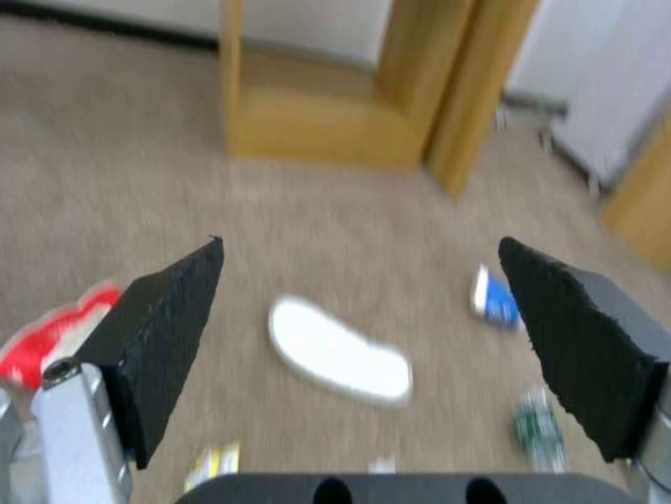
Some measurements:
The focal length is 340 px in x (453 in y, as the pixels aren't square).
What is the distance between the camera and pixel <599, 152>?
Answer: About 1291 millimetres from the camera.
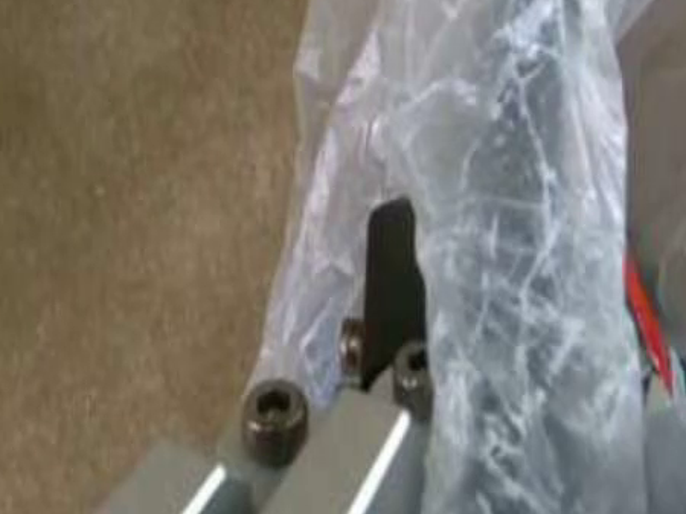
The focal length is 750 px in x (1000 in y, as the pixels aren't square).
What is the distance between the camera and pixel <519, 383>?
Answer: About 93 millimetres from the camera.
